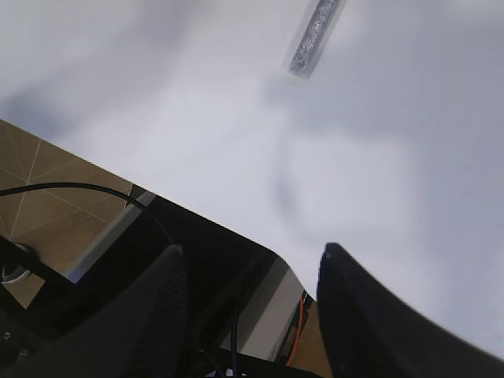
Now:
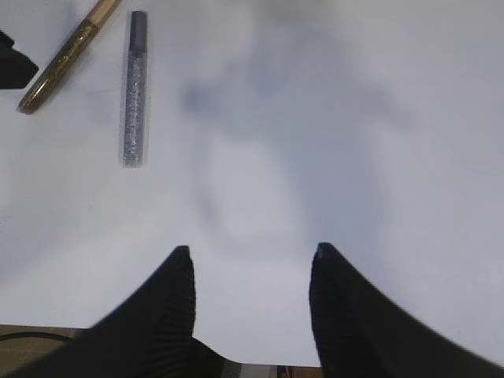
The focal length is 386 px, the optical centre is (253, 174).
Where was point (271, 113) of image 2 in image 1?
[470, 71]
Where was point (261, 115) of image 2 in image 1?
[458, 70]
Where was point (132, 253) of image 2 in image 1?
[258, 160]
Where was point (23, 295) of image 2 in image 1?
[142, 156]
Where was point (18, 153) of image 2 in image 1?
[188, 17]
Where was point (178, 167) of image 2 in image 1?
[340, 92]
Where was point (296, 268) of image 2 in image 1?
[418, 244]
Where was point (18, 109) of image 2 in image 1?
out of view
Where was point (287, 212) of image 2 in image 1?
[436, 183]
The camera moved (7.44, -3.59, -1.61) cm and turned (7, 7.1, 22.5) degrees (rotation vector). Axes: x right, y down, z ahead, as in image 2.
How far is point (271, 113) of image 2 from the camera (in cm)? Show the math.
In image 1: (470, 71)
Lens distortion: small
Corrected for the turn = (470, 71) rotated by (-7, -7.1, -22.5) degrees = (364, 64)
Disparity in x = 364 - 271 = 93 px
Pixels from centre = 364 - 253 = 111 px
Depth = (focal length * move right - pixels from centre * move ahead) / disparity = (386 * 7.44 - 111 * (-1.61)) / 93 = (2871.84 - (-178.71)) / 93 = 3050.55 / 93 = 32.8 cm
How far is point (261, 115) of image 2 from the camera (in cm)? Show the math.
In image 1: (458, 70)
Lens distortion: small
Corrected for the turn = (458, 70) rotated by (-7, -7.1, -22.5) degrees = (354, 66)
Disparity in x = 354 - 261 = 93 px
Pixels from centre = 354 - 253 = 101 px
Depth = (focal length * move right - pixels from centre * move ahead) / disparity = (386 * 7.44 - 101 * (-1.61)) / 93 = (2871.84 - (-162.61)) / 93 = 3034.45 / 93 = 32.6 cm
